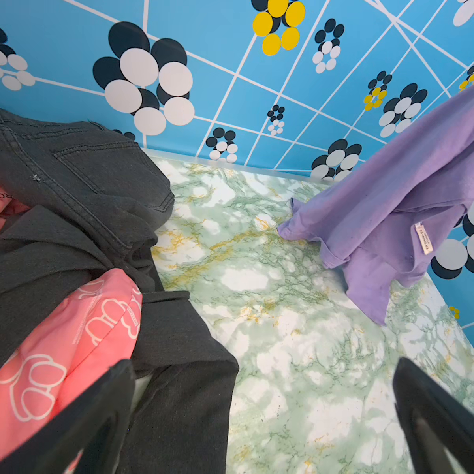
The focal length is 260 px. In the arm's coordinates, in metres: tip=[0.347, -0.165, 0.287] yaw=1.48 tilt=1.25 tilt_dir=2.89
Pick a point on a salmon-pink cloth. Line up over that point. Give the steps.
Salmon-pink cloth: at (86, 334)
Going straight down, the gripper lands at: (141, 446)
Offset right in the picture ≈ -0.075 m
Offset up in the picture ≈ 0.058 m
Picture right, in the arm's axes = (cos(yaw), sin(yaw)) = (cos(1.48), sin(1.48)) = (0.091, 0.996)
Picture up, in the arm's axes = (-sin(yaw), cos(yaw)) = (-0.996, 0.091)
Move = offset right * picture right + offset up * picture up = -0.075 * (0.091, 0.996) + 0.058 * (-0.996, 0.091) = (-0.065, -0.069) m
Target = tip + move = (0.347, -0.165) + (-0.065, -0.069) = (0.282, -0.234) m
Distance to move = sqrt((-0.065)^2 + (-0.069)^2) = 0.095 m
Lined up already (within 0.02 m)? 0.095 >= 0.02, so no
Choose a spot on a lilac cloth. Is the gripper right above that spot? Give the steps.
Lilac cloth: at (465, 143)
Going straight down, the gripper lands at: (141, 446)
Offset right in the picture ≈ 0.253 m
Offset up in the picture ≈ 0.250 m
Picture right, in the arm's axes = (cos(yaw), sin(yaw)) = (cos(1.48), sin(1.48)) = (0.091, 0.996)
Picture up, in the arm's axes = (-sin(yaw), cos(yaw)) = (-0.996, 0.091)
Move = offset right * picture right + offset up * picture up = 0.253 * (0.091, 0.996) + 0.250 * (-0.996, 0.091) = (-0.226, 0.275) m
Target = tip + move = (0.347, -0.165) + (-0.226, 0.275) = (0.121, 0.110) m
Distance to move = sqrt((-0.226)^2 + 0.275^2) = 0.356 m
Lined up (within 0.02 m)? 0.356 >= 0.02, so no
